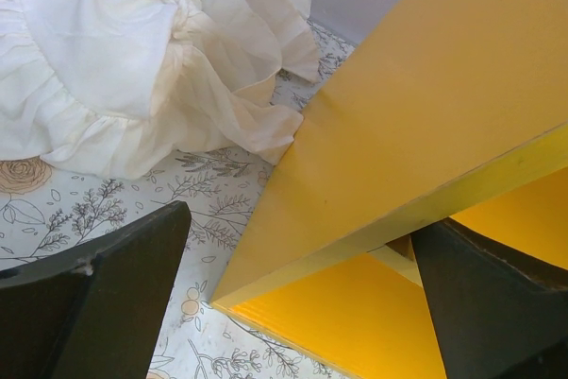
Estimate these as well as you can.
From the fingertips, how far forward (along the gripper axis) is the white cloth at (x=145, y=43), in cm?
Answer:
13.4cm.
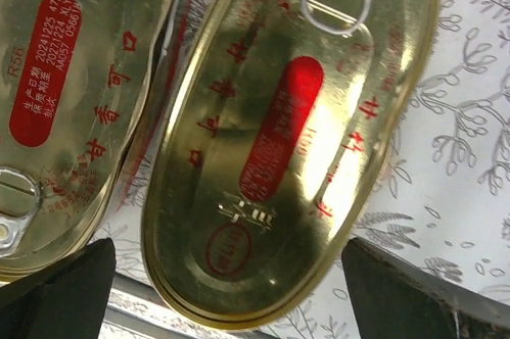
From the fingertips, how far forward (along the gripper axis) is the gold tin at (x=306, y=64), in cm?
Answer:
3.4cm.
